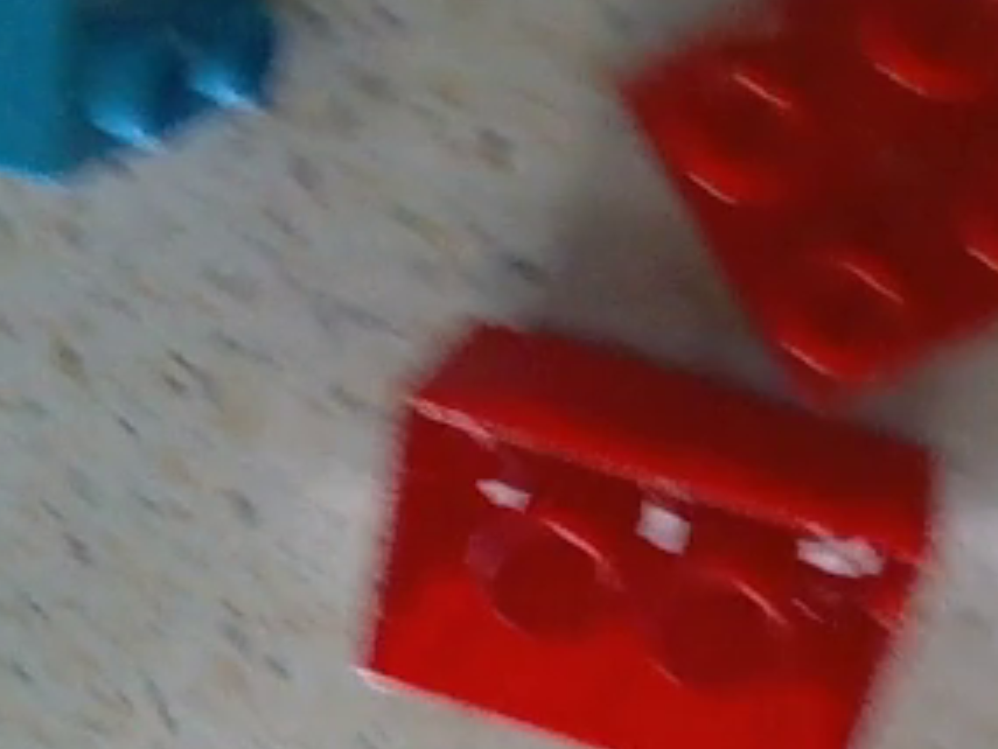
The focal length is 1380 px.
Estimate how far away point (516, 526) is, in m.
0.123
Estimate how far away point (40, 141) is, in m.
0.106
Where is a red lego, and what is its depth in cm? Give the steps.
Location: (653, 565)
Endpoints: (399, 481), (892, 641)
Size in the image = √((892 - 399)² + (641 - 481)²) = 518 px
Actual size ≈ 4.6 cm
Depth = focal length · actual size / size in the image = 1380 · 4.6 / 518 = 12.3 cm
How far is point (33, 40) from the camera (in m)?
0.102
